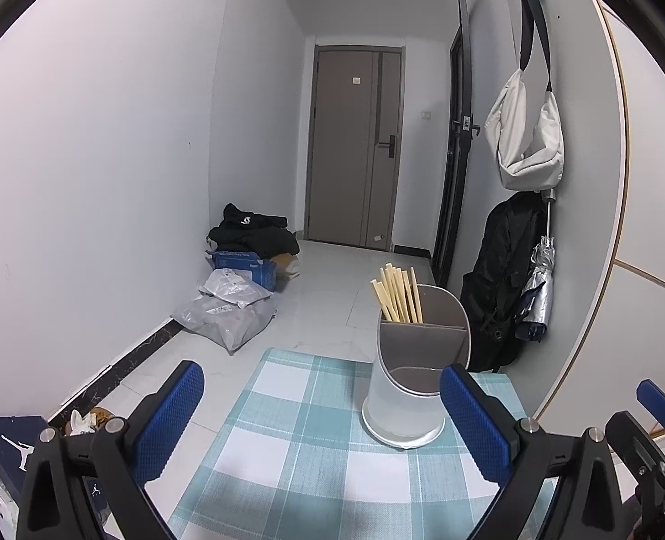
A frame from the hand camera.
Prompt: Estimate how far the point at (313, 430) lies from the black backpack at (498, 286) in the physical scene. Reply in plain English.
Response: Looks like 0.49 m.

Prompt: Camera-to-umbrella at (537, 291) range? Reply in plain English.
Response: Roughly 0.47 m.

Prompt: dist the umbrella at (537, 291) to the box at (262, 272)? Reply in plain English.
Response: 1.22 m or so.

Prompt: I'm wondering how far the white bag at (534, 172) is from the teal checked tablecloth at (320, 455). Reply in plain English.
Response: 0.63 m or so.

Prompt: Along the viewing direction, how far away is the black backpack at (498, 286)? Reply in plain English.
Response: That's 0.56 m.

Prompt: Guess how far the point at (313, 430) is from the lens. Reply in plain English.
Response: About 0.32 m from the camera.

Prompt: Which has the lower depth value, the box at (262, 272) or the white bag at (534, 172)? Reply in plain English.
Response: The white bag is the nearer one.

